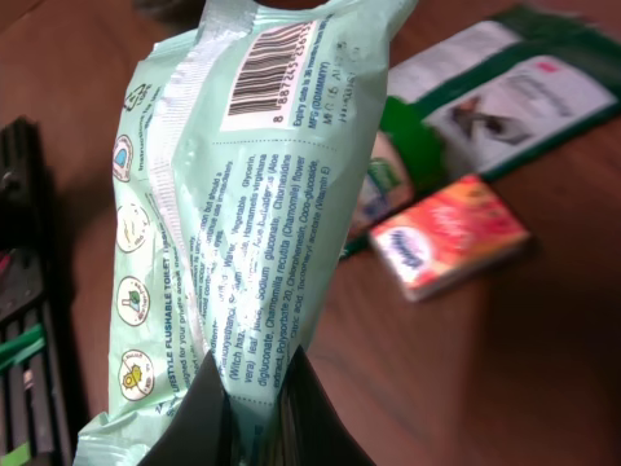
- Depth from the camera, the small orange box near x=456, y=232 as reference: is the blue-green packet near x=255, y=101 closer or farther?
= closer
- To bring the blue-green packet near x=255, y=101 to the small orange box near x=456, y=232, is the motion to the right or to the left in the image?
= right
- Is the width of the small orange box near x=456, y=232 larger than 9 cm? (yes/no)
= No.
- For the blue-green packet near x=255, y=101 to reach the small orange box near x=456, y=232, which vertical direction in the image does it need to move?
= down
